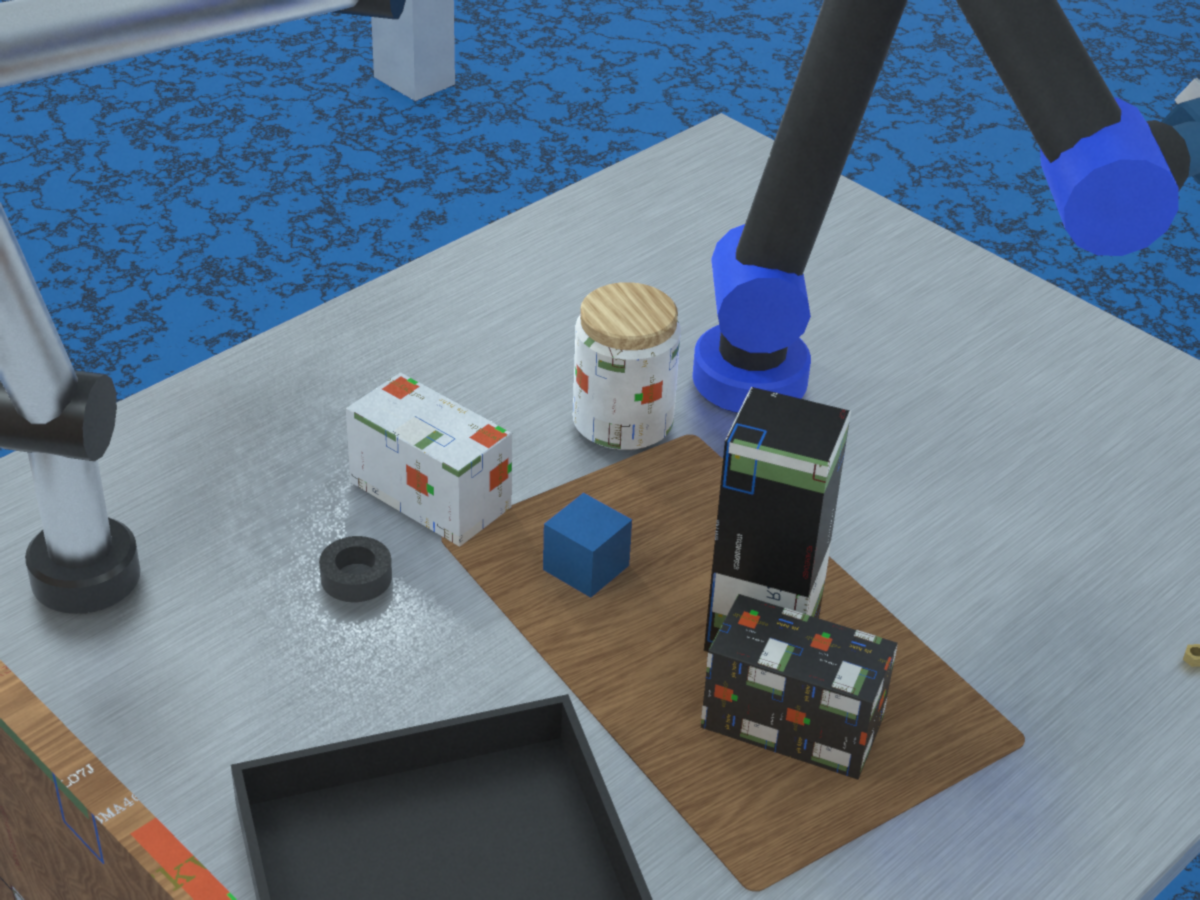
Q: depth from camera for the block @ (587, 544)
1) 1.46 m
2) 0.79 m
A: 1
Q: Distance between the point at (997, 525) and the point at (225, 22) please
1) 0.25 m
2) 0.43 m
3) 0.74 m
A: 3
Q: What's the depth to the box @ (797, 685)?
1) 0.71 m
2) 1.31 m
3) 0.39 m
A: 2
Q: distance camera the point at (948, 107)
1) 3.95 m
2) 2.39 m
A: 1
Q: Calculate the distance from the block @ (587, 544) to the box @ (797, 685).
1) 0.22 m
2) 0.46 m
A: 1
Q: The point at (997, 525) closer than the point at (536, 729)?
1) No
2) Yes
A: 1
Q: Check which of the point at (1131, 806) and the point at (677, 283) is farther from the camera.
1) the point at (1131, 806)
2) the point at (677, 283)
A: 2
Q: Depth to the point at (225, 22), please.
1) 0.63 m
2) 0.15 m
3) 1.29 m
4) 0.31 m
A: 3
